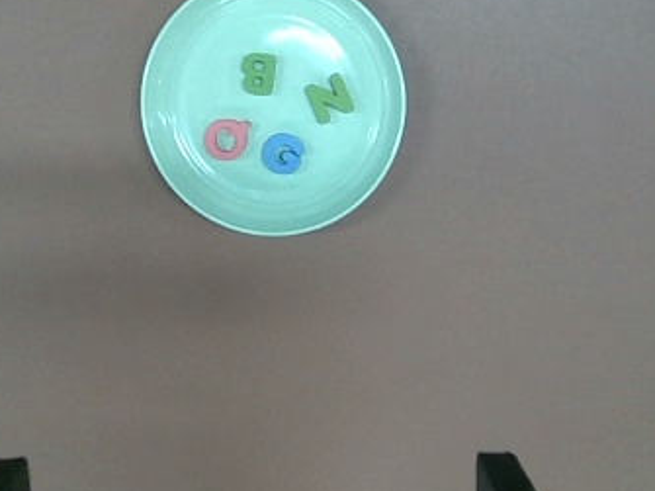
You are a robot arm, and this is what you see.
depth to the pale green plate at (272, 102) ... 579 mm
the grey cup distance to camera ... not in this picture
red round letter position in the image ... (229, 137)
